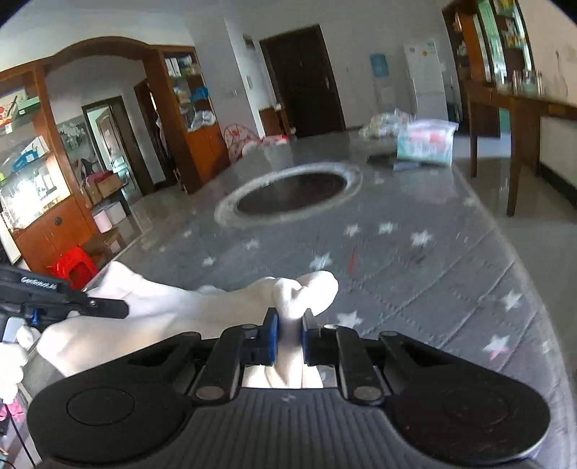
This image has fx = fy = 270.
Need to know the nearer one: the surface at column 414, row 58 or the surface at column 294, row 47. -> surface at column 414, row 58
Please tell me the depth of the surface at column 127, row 152 as seen from the camera. [centimeters] Just the number. -> 400
What's the depth to the surface at column 498, row 144, in centimeters? Just the number. -> 239
Give an estimate of the distance between the surface at column 294, row 47 and the surface at column 221, row 248. [centimeters] Just the number. -> 451
Say the depth of the surface at column 448, row 256. [centimeters] Just the number. -> 25
